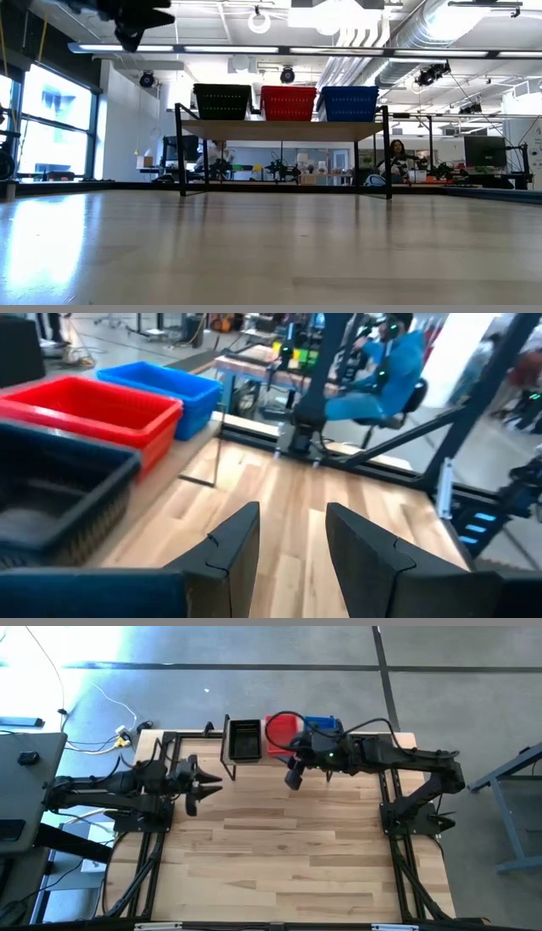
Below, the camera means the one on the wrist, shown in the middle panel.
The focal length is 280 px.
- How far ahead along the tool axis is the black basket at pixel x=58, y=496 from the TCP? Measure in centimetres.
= 13.5
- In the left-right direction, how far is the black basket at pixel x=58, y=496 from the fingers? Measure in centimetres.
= 21.4 to the left
